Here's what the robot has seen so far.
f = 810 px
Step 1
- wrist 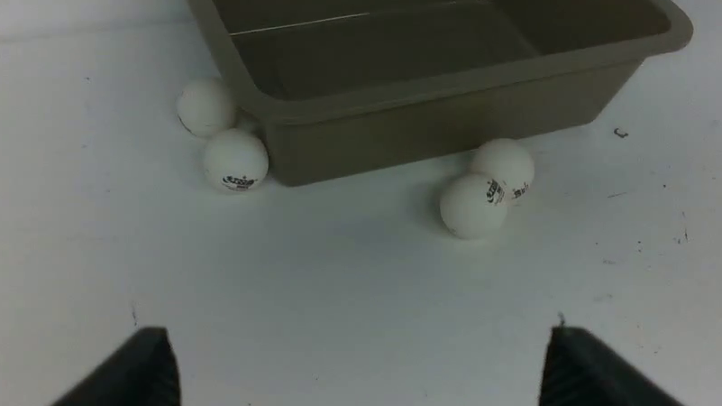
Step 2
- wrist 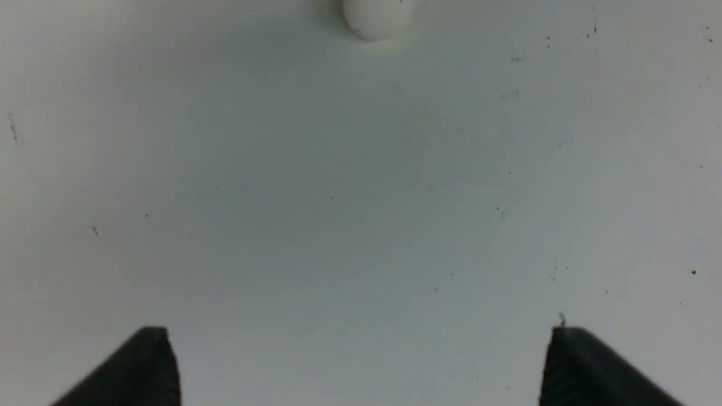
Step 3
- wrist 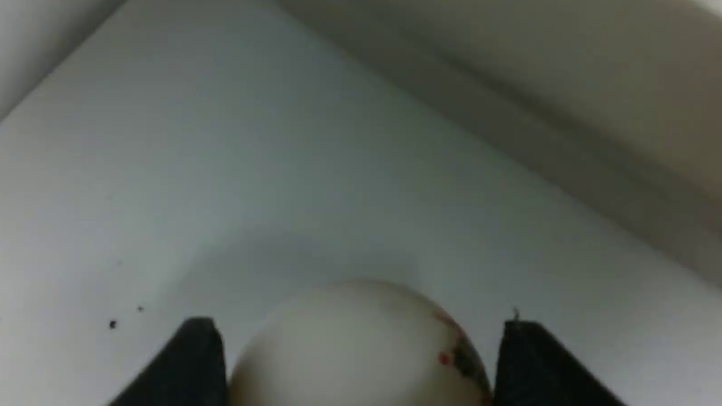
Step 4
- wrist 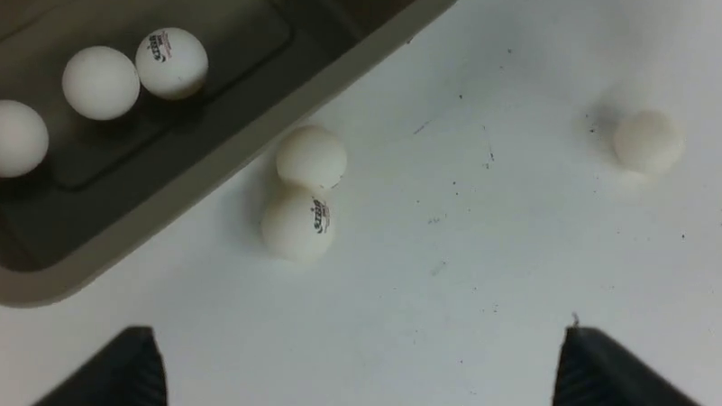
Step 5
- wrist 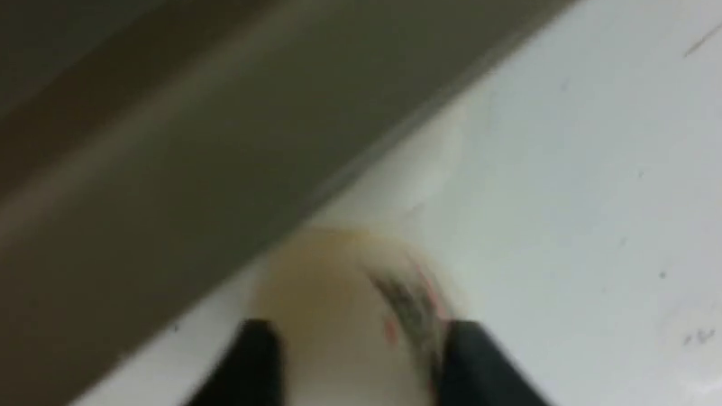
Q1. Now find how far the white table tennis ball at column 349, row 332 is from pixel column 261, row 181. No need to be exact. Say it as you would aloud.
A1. Six centimetres

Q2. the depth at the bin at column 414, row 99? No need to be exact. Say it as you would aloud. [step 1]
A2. Forty-five centimetres

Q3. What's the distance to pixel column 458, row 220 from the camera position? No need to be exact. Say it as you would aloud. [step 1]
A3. Forty-eight centimetres

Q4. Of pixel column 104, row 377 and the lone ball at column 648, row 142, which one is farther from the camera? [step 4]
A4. The lone ball at column 648, row 142

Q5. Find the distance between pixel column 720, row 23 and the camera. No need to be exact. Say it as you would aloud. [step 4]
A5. Sixty-one centimetres

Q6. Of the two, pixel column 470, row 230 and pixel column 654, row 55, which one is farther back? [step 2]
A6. Pixel column 654, row 55

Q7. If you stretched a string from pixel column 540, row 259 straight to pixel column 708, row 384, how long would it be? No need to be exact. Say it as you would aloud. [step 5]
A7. Five centimetres

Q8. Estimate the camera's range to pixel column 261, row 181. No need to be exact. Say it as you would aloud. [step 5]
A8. Seven centimetres

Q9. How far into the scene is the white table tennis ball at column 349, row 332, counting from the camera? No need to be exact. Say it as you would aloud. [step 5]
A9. Twelve centimetres

